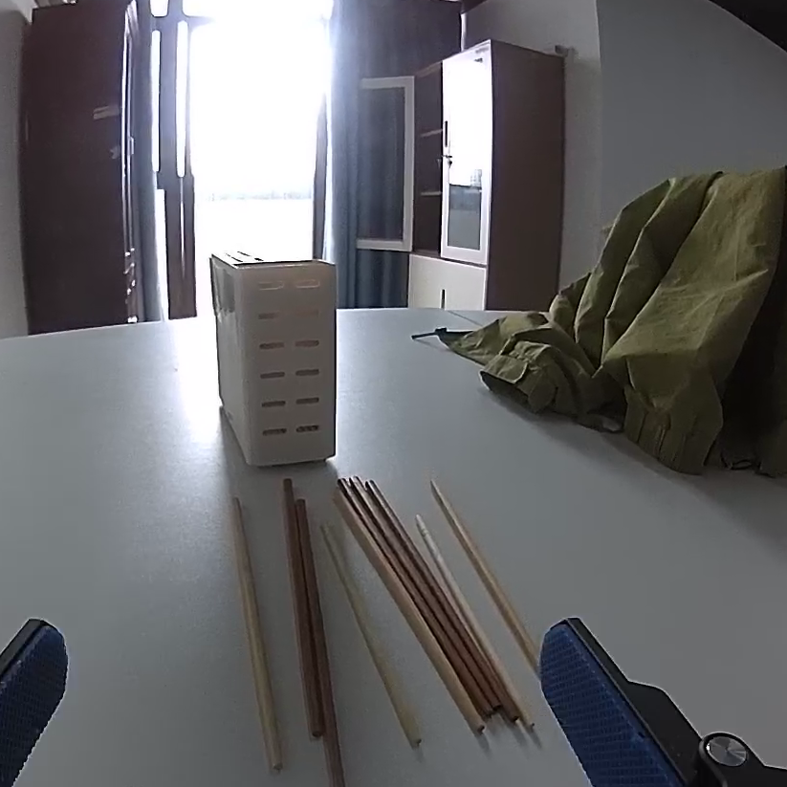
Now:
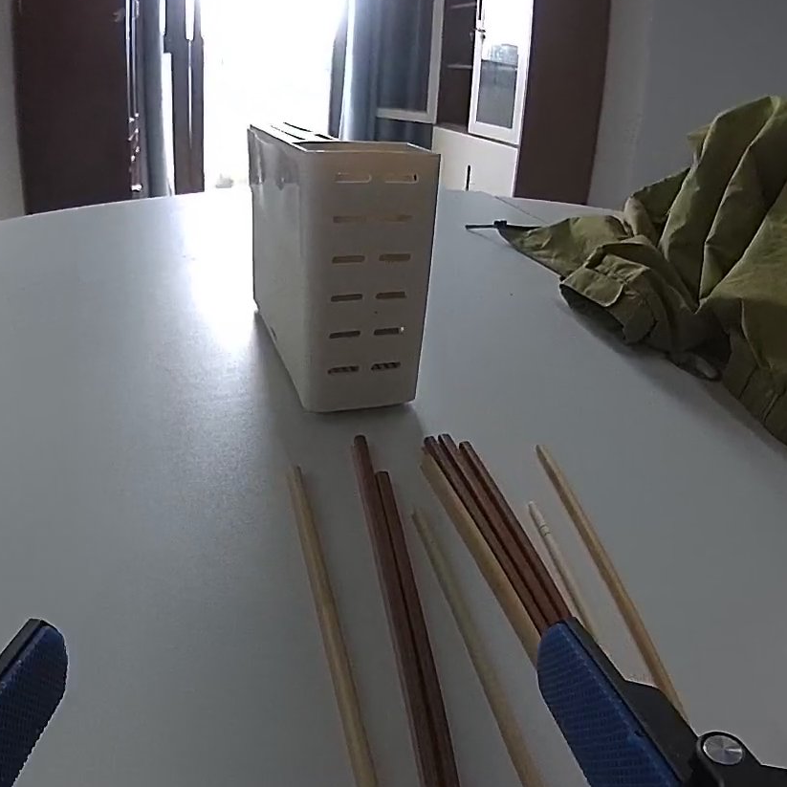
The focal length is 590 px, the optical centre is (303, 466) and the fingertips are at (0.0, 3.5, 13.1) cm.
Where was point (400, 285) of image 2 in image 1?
[314, 364]
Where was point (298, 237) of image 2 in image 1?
[237, 333]
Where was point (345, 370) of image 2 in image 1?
[276, 432]
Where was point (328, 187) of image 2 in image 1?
[253, 293]
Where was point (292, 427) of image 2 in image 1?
[237, 478]
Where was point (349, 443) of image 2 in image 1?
[278, 484]
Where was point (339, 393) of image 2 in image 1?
[272, 450]
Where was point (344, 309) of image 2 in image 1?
[271, 384]
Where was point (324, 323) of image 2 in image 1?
[256, 396]
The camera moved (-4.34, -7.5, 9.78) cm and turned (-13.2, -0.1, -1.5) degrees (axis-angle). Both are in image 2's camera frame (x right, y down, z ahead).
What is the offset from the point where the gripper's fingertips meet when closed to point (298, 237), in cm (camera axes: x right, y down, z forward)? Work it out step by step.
In image 1: (237, 333)
Lens distortion: small
With the camera's turn undone = (237, 333) rotated by (13.2, 0.1, 1.5) degrees = (238, 178)
Parallax in x = 238 - 298 = -60 px
Pixels from centre = 238 - 303 = -65 px
Depth = (focal length × move right - pixels from centre × move ahead) / parallax = (590 × (-4.34) - (-65) × 9.78) / (-60) = (-2560.6 - (-635.7)) / (-60) = -1924.9 / (-60) = 32.1 cm
Right of the camera ≈ -0.2 cm
Down from the camera ≈ -13.1 cm
From the fingertips = (right, down, depth) - fingertips = (-0.2, -13.1, 32.1) - (0.0, 3.5, 13.1) = (-0.2, -16.6, 19.0) cm
Would the fingertips close on that exact spot? no
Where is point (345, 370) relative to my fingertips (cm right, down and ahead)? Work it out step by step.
In image 1: (276, 432)
Lens distortion: small
With the camera's turn undone = (276, 432) rotated by (13.2, 0.1, 1.5) degrees = (279, 291)
Parallax in y = 291 - 370 = -79 px
Pixels from centre = 291 - 466 = -175 px
Depth = (focal length × move down - pixels from centre × move ahead) / parallax = (590 × (-7.5) - (-175) × 9.78) / (-79) = (-4425 - (-1711.5)) / (-79) = -2713.5 / (-79) = 34.3 cm
Right of the camera = (x - centre x) × depth / focal length = (345 - 303) × 34.3 / 590 = 2.4 cm
Down from the camera = (y - centre y) × depth / focal length = (370 - 466) × 34.3 / 590 = -5.6 cm
From the fingertips = (right, down, depth) - fingertips = (2.4, -5.6, 34.3) - (0.0, 3.5, 13.1) = (2.4, -9.1, 21.2) cm
Would the fingertips close on that exact spot? no
